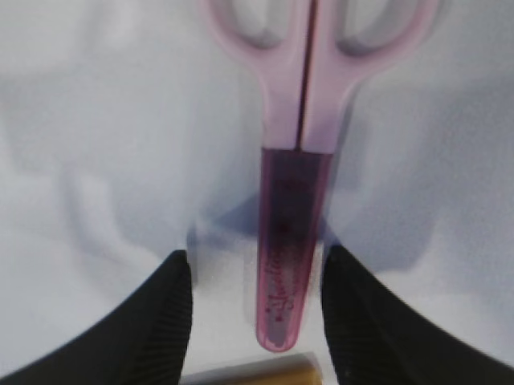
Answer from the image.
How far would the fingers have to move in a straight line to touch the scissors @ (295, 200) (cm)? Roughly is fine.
around 3 centimetres
